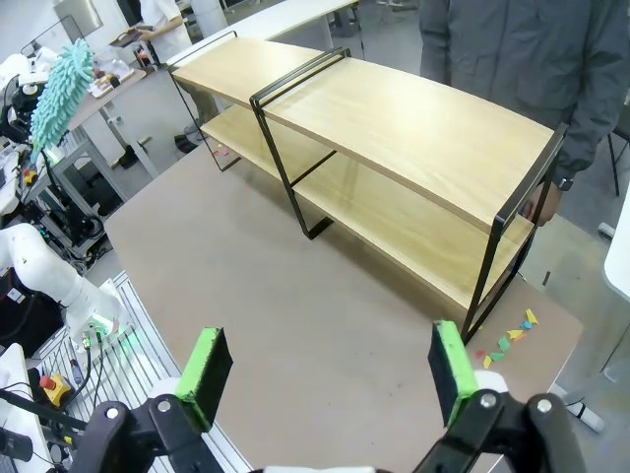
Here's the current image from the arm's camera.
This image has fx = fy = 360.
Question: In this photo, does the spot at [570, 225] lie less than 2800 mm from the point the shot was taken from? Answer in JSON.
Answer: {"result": true}

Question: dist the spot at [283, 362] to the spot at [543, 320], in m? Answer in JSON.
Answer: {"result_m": 0.497}

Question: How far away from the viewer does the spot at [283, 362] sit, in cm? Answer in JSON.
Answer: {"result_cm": 63.7}

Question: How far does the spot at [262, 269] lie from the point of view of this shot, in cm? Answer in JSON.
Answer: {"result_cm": 77.6}

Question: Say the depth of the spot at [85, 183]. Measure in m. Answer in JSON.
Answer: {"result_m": 2.376}

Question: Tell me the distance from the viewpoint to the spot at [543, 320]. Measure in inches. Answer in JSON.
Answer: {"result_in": 21.8}

